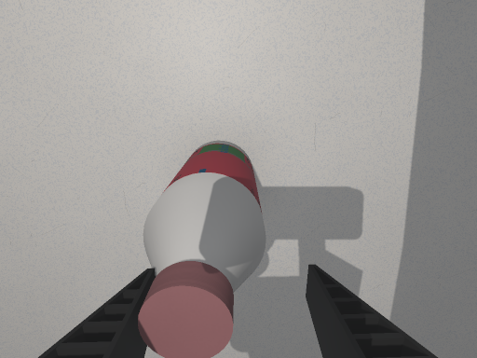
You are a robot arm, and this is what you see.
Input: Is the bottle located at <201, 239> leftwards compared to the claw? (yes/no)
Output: yes
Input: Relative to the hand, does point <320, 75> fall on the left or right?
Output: right
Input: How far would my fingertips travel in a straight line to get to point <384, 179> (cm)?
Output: 20.2cm
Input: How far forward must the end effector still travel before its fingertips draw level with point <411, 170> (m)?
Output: 0.144m
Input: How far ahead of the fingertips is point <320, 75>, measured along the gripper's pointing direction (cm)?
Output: 15.1cm
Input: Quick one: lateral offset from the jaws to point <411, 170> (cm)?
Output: 16.4cm right
